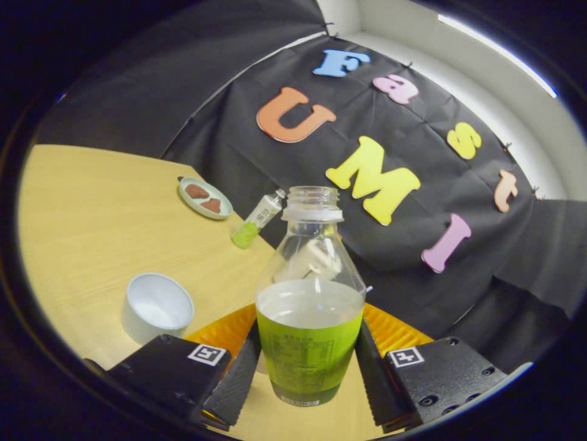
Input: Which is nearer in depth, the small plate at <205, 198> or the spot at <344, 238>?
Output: The small plate at <205, 198>.
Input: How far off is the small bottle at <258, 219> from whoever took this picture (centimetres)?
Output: 51.7 centimetres.
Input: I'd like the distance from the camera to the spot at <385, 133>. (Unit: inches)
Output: 27.9 inches.
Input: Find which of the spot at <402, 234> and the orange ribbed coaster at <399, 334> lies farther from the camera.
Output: The spot at <402, 234>.
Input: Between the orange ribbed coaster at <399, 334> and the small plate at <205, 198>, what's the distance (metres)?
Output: 0.671 metres.
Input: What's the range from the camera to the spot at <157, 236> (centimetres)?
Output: 34.5 centimetres.
